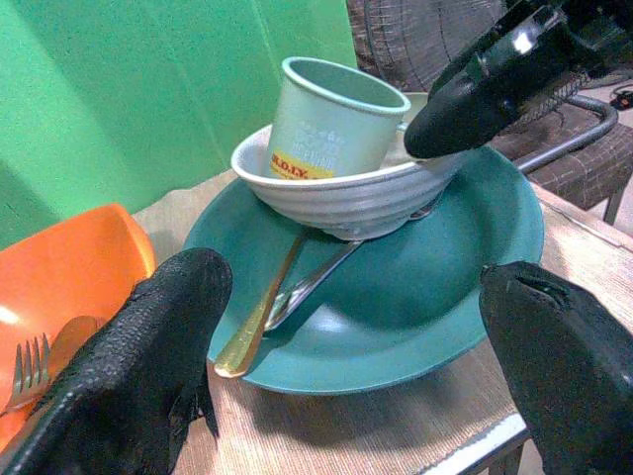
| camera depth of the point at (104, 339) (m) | 0.06 |
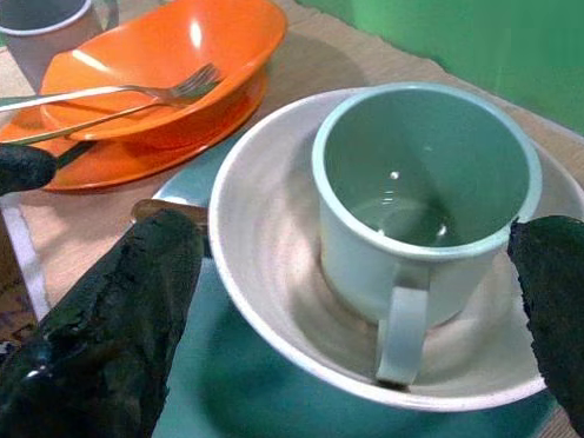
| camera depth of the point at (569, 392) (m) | 0.08 |
